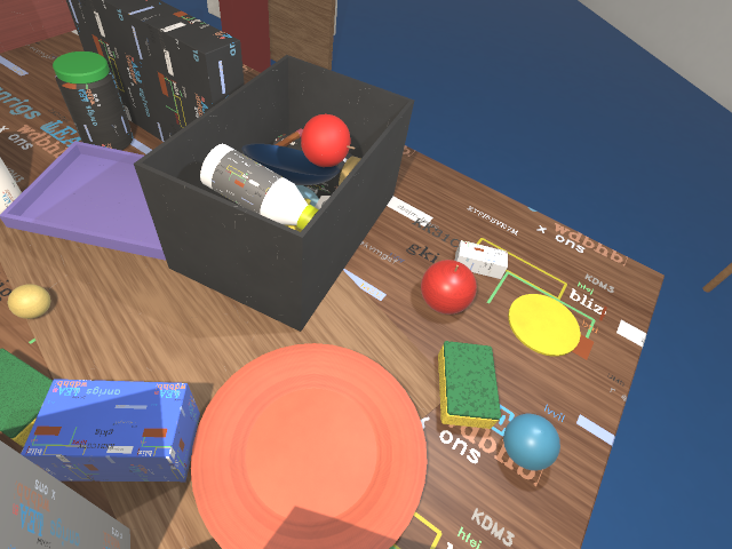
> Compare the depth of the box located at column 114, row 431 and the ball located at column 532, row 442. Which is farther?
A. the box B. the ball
B
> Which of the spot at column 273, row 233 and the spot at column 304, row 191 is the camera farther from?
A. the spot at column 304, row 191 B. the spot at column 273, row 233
A
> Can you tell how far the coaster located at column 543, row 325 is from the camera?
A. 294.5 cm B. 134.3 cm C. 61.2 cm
C
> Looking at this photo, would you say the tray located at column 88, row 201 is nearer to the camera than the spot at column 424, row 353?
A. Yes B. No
B
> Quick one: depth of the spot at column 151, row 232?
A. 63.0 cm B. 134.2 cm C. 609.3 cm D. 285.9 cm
A
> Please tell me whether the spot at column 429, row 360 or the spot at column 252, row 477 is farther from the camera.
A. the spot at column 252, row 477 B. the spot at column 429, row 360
B
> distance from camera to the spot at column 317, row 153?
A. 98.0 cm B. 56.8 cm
B
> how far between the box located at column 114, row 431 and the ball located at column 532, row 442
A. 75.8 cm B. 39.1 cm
B
